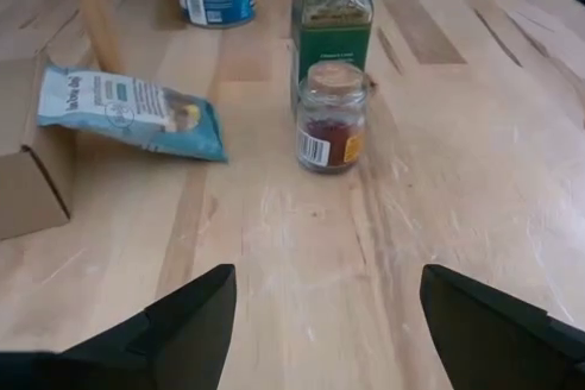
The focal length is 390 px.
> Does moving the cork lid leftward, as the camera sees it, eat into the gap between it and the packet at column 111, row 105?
Yes
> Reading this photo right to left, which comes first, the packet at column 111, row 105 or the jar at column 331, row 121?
The jar
